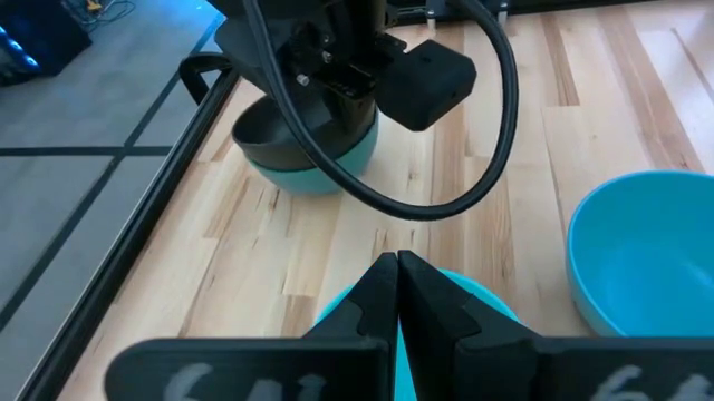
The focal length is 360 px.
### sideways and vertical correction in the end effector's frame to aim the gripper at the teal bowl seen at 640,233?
21.5 cm right; 6.4 cm down

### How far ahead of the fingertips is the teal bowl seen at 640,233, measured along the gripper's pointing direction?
16.7 cm

